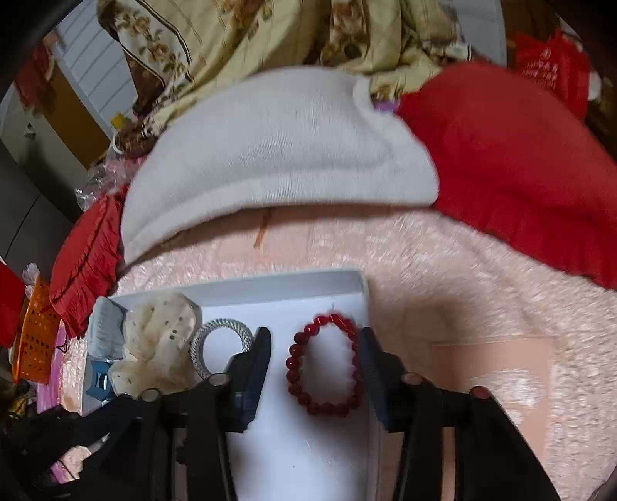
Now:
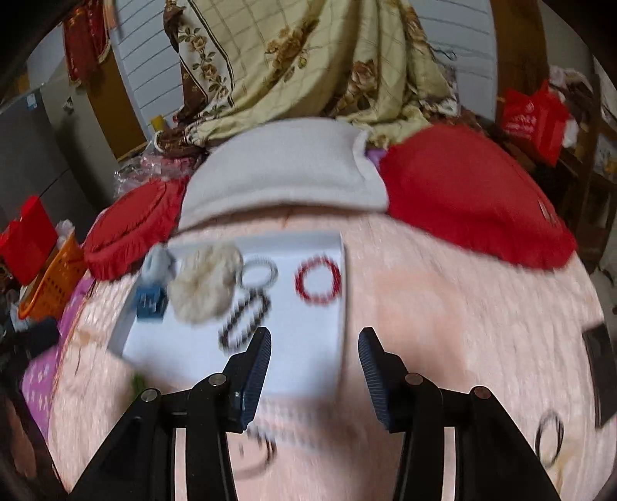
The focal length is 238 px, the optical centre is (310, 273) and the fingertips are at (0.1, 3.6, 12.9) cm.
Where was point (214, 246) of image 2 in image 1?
[155, 301]
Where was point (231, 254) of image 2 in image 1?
[180, 312]
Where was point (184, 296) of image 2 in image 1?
[130, 383]
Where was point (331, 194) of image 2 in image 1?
[330, 181]
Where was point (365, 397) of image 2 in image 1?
out of view
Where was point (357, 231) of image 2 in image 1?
[387, 245]
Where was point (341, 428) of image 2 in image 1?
out of view
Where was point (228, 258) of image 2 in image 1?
[175, 320]
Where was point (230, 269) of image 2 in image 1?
[181, 339]
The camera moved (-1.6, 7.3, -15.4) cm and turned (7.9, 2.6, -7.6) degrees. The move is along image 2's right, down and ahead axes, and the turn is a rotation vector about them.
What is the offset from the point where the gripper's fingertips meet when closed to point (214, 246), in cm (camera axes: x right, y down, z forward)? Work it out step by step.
Match in image 1: (155, 301)
Lens distortion: too large to triangulate
Depth by eye: about 32.6 cm
Right of the camera: about -13.9 cm
Down from the camera: about -4.0 cm
Offset = (right, down, depth) - fingertips = (-13.9, -4.0, 32.6) - (0.1, 3.6, 12.9) = (-14.0, -7.6, 19.7) cm
Between the fingers? no
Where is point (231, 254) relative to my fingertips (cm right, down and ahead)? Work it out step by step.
Match in image 1: (180, 312)
Lens distortion: too large to triangulate
Depth by eye: about 32.8 cm
Right of the camera: about -11.3 cm
Down from the camera: about -2.8 cm
Offset = (right, down, depth) - fingertips = (-11.3, -2.8, 32.8) - (0.1, 3.6, 12.9) = (-11.4, -6.4, 19.9) cm
Between the fingers? no
